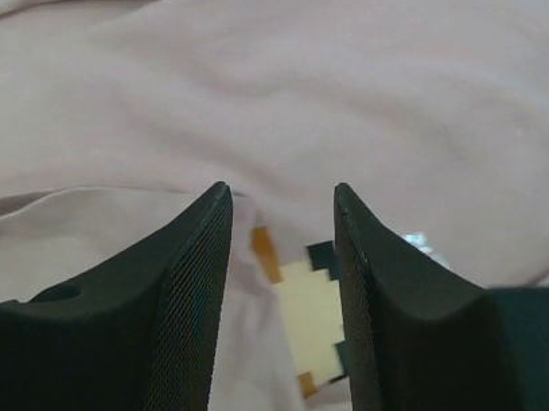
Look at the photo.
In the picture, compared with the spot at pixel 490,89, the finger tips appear lower.
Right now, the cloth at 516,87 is 22.6 centimeters from the gripper tips.
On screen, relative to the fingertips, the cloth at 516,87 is higher.
